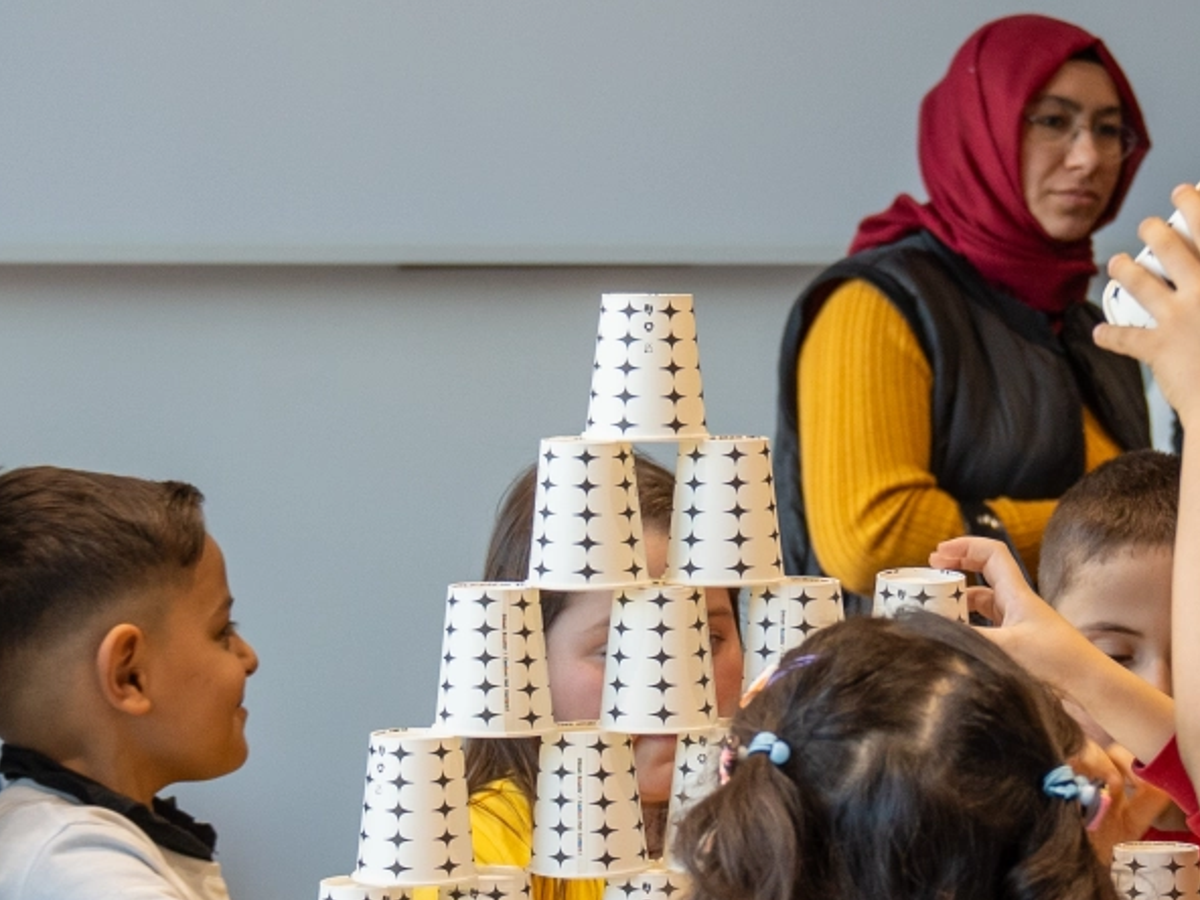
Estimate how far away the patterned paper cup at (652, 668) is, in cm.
185.4
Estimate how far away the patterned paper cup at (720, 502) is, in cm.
191.4
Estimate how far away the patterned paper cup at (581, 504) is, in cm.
187.8
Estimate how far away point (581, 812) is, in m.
1.812
